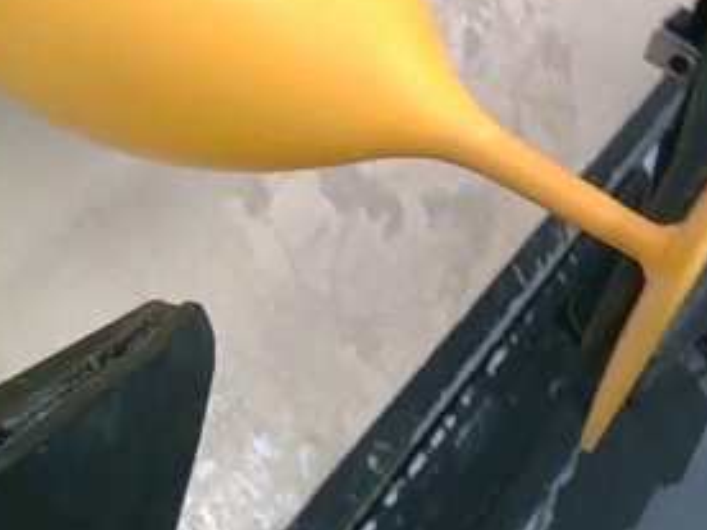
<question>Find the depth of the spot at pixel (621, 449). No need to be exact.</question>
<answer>0.55 m</answer>
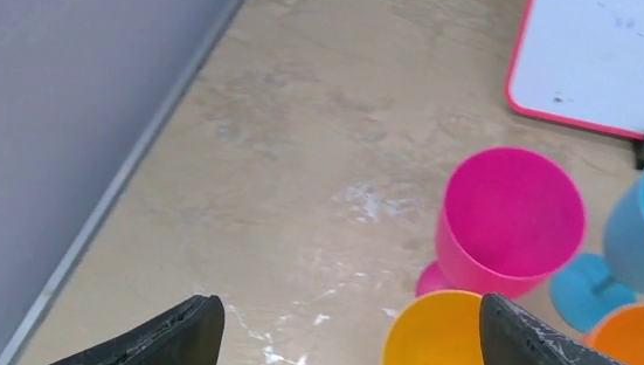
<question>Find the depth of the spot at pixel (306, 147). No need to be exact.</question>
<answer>0.50 m</answer>
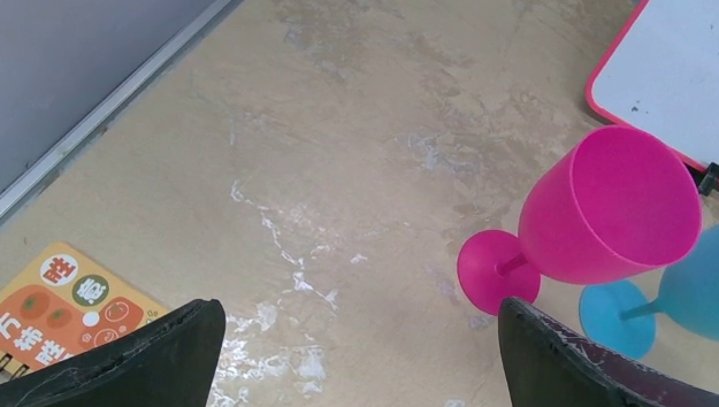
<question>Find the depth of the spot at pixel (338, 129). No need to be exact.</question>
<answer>0.43 m</answer>
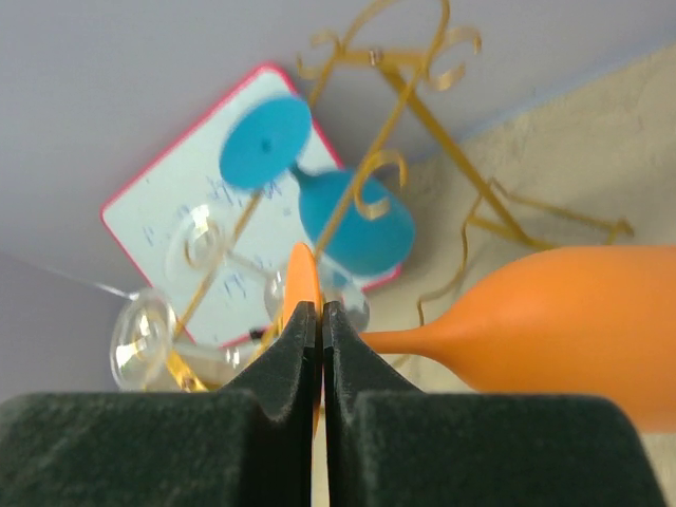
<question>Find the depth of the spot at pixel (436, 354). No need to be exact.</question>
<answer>0.18 m</answer>
